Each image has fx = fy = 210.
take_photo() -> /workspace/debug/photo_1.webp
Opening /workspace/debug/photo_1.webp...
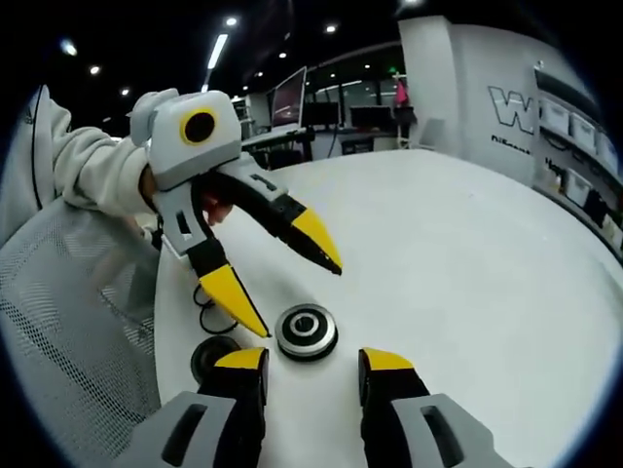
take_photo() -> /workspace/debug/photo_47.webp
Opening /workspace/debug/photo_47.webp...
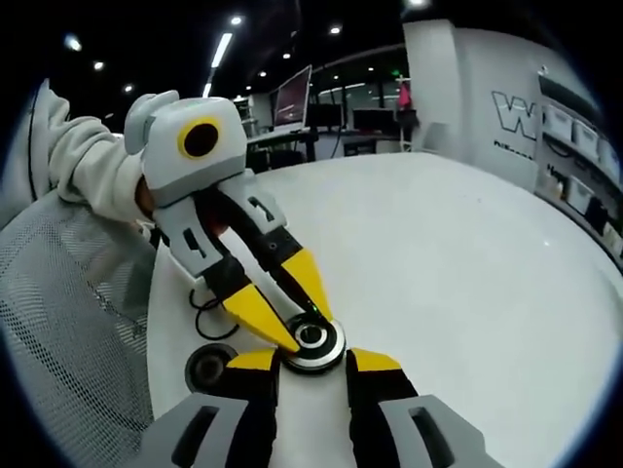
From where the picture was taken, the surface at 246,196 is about 13.9 centimetres away.
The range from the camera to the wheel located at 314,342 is 11.2 centimetres.
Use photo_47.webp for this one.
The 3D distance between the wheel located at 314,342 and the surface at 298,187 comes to 35.2 centimetres.
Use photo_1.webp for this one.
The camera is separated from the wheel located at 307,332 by 12.4 centimetres.
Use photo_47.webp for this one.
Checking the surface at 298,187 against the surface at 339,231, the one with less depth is the surface at 339,231.
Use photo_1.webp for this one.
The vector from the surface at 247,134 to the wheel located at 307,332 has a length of 448.4 centimetres.
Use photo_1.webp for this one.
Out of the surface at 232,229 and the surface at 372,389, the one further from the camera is the surface at 232,229.
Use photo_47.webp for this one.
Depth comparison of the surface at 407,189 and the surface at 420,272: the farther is the surface at 407,189.
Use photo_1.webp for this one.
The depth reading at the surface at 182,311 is 16.7 centimetres.
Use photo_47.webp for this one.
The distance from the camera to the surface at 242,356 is 9.1 centimetres.
